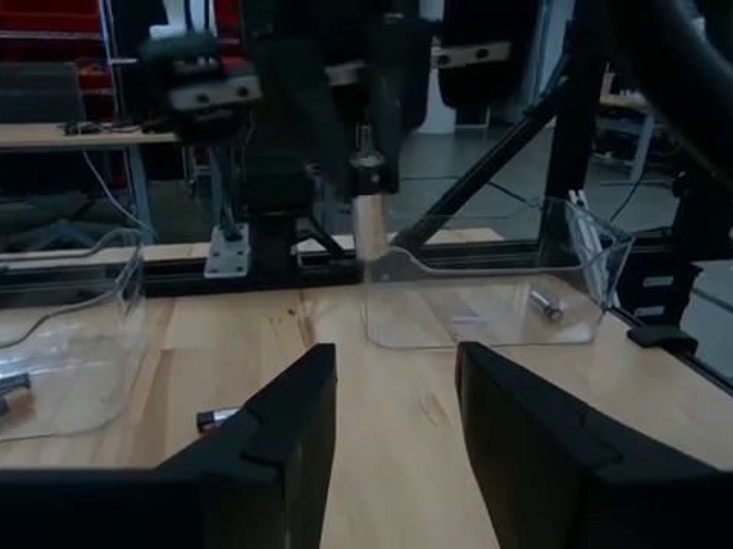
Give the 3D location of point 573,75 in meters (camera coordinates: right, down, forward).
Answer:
(0.229, -0.221, 0.556)

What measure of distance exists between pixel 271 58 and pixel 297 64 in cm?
1.1

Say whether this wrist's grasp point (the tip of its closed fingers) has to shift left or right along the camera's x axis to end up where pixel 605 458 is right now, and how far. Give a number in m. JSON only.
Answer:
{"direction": "right", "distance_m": 0.023}

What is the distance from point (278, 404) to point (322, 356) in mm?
24

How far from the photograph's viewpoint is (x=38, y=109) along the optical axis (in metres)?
2.761

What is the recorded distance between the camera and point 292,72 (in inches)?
8.24

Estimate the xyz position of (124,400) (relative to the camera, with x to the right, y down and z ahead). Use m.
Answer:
(-0.192, 0.100, 0.382)

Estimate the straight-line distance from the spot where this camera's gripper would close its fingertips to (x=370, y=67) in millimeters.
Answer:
154

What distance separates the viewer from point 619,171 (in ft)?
15.039

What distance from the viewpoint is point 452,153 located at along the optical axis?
4.523 meters

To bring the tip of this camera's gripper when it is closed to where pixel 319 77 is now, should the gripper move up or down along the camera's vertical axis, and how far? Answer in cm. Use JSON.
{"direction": "up", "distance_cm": 10.4}

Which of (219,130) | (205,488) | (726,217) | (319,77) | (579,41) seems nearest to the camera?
(205,488)

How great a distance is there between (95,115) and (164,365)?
3.122 metres

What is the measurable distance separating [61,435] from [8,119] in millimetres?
3169

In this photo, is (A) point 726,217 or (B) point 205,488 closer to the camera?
(B) point 205,488

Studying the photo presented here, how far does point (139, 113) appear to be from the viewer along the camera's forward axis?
2.993 meters

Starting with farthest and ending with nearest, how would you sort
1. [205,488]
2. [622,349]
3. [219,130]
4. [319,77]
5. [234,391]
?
[622,349] → [234,391] → [219,130] → [319,77] → [205,488]

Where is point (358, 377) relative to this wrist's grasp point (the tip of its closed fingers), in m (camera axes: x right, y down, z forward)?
(-0.013, 0.069, 0.316)

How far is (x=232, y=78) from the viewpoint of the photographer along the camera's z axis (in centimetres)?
23.2

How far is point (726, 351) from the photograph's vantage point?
208.9 cm

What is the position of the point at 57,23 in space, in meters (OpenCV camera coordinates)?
(-1.846, -1.500, 2.860)

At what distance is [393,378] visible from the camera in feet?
1.392

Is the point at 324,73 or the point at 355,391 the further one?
the point at 355,391

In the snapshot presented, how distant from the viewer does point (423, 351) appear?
1.535ft

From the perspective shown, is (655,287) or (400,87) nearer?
(400,87)

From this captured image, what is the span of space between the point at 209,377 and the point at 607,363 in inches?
13.97

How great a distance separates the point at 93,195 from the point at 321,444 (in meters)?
3.392
